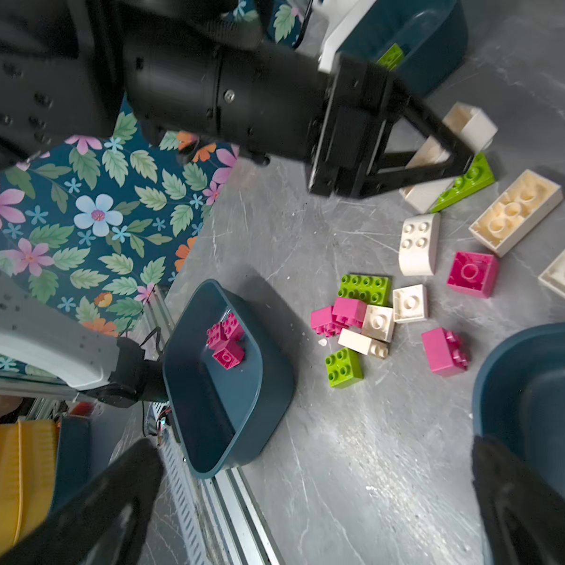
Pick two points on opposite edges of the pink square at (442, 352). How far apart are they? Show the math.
True size ≈ 2.7 cm
Opposite edges: (427, 357), (459, 347)
Apparent size = sqrt((459 - 427)^2 + (357 - 347)^2) = 34 px
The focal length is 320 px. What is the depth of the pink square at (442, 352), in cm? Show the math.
Distance from the camera = focal length * true size / apparent size = 320 * 2.7 / 34 = 25.4 cm
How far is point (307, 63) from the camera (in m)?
0.175
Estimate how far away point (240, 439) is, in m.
0.346
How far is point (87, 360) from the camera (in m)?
0.411
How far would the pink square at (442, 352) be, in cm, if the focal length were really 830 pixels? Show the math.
Distance from the camera = focal length * true size / apparent size = 830 * 2.7 / 34 = 65.9 cm
